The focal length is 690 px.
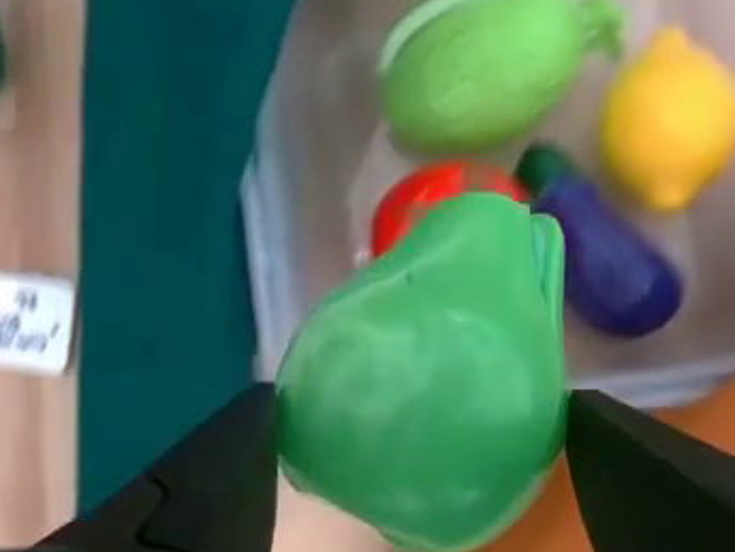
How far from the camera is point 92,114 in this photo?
223 mm

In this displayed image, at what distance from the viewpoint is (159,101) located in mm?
204

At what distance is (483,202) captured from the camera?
12.2cm

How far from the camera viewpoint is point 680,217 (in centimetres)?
25.4

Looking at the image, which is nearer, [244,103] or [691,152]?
[244,103]

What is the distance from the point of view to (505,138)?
23.7 cm

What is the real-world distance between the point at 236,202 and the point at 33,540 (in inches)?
6.62

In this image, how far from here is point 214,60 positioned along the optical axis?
0.628 feet

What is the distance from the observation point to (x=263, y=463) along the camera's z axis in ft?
0.276

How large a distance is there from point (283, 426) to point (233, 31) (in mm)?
123

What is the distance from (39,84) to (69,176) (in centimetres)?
4.0

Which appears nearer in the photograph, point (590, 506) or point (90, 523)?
point (90, 523)

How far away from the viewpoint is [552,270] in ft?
0.380

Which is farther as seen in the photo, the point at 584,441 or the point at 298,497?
the point at 298,497

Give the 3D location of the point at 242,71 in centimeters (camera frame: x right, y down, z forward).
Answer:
(-3.3, -5.4, 18.6)

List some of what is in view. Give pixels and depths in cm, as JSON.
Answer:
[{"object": "pear", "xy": [424, 375], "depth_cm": 9.9}]

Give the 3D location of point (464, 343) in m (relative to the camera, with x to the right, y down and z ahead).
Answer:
(0.014, 0.010, 0.101)

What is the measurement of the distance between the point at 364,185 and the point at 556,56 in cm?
8.2
